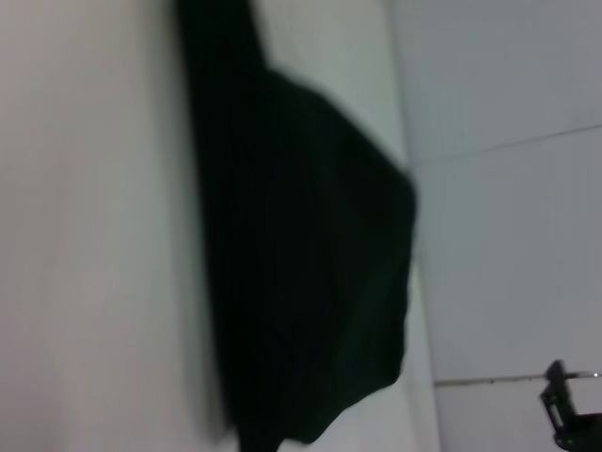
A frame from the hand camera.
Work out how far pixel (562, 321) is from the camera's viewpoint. About 83.9 cm from the camera.
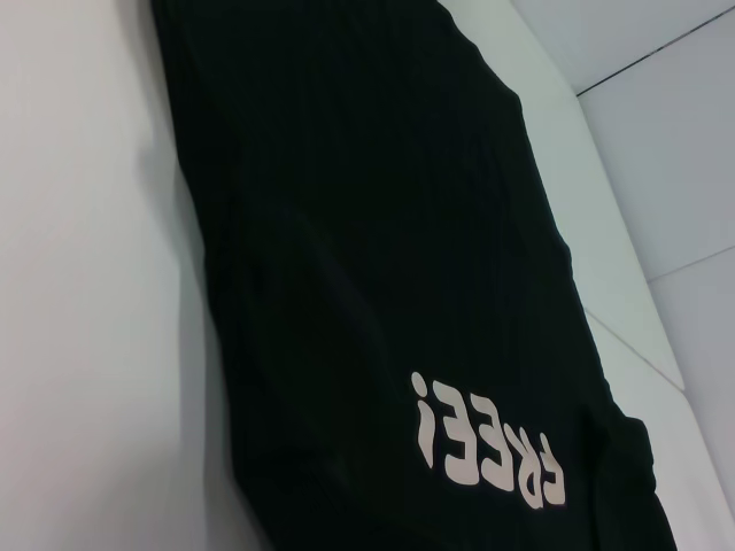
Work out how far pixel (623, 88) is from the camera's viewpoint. About 118.0 cm from the camera.
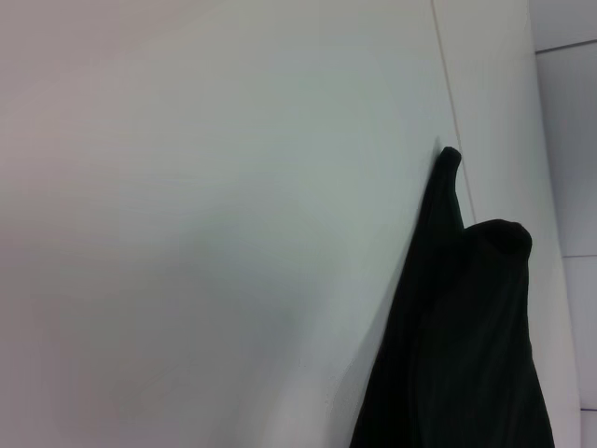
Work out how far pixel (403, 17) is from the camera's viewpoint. About 29.9 cm from the camera.
